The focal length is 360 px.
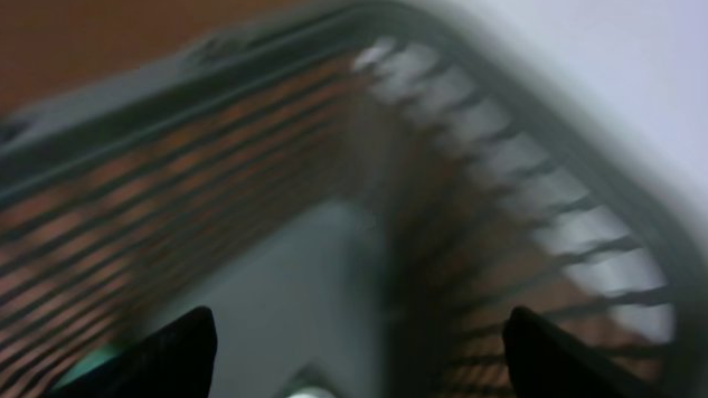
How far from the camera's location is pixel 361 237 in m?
0.42

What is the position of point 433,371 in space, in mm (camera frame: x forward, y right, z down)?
(364, 80, 174)

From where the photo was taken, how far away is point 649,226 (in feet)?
0.73

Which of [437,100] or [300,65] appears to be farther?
[437,100]

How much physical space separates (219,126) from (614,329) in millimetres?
291

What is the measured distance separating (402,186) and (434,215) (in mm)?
44

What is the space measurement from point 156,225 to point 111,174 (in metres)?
0.06

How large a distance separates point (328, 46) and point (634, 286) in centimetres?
25.6

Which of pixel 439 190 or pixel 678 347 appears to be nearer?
pixel 678 347

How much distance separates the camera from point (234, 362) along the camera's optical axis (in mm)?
336

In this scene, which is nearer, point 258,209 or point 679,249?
point 679,249

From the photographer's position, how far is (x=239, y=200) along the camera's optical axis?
0.974 ft

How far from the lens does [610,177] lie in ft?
0.74

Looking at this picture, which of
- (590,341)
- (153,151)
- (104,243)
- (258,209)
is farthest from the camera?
(258,209)

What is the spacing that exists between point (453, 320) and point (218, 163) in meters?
0.29

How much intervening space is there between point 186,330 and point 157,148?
14.9 cm

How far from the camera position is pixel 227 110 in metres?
0.22

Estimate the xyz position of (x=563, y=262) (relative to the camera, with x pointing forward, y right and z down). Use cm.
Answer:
(27.8, 16.2, 4.9)

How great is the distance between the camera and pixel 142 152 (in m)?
0.20

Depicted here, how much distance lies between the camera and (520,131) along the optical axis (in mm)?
255

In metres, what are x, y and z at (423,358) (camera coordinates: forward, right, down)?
(0.370, 0.071, 0.163)

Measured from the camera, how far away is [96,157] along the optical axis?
178mm

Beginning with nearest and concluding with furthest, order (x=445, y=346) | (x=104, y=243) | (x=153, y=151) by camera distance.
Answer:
(x=153, y=151) < (x=104, y=243) < (x=445, y=346)
